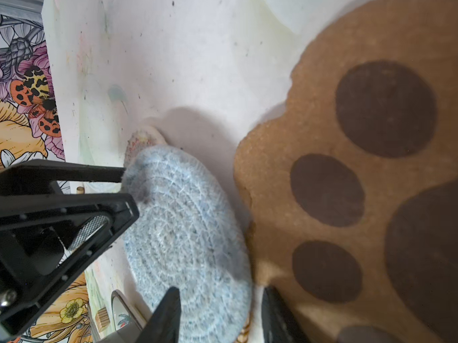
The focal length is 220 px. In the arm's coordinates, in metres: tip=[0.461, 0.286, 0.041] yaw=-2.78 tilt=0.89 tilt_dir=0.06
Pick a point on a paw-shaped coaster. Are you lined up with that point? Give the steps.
Paw-shaped coaster: at (392, 182)
Where the gripper would land if lowered vertically: (233, 289)
Offset right in the image ≈ 0.049 m
Offset up in the image ≈ 0.055 m
Image right, in the arm's axes = (cos(yaw), sin(yaw)) = (cos(-2.78), sin(-2.78)) = (-0.935, -0.354)
Image up, in the arm's axes = (-sin(yaw), cos(yaw)) = (0.354, -0.935)
Move = offset right * image right + offset up * image up = 0.049 * (-0.935, -0.354) + 0.055 * (0.354, -0.935) = (-0.026, -0.069) m
Goal = tip + move = (0.461, 0.286) + (-0.026, -0.069) = (0.435, 0.217) m
Length of the move = sqrt((-0.026)^2 + (-0.069)^2) = 0.074 m
Lined up (within 0.02 m)? 0.074 >= 0.02, so no
